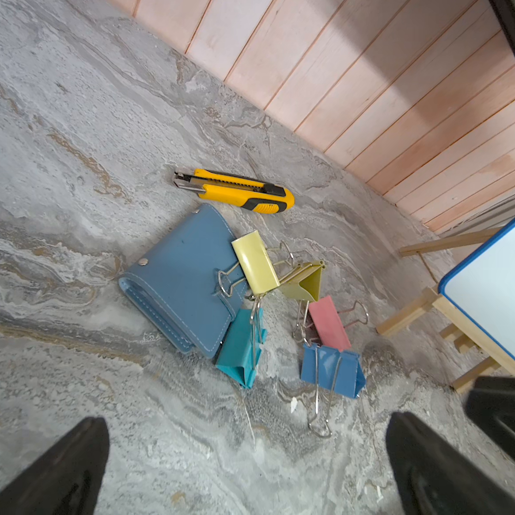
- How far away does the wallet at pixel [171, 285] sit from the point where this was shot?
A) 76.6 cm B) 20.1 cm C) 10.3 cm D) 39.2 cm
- B) 20.1 cm
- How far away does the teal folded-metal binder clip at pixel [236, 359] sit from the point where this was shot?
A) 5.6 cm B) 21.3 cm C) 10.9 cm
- B) 21.3 cm
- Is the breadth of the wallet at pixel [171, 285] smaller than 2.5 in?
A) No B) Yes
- A) No
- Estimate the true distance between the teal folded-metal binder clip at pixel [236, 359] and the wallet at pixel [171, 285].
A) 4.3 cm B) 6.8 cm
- B) 6.8 cm
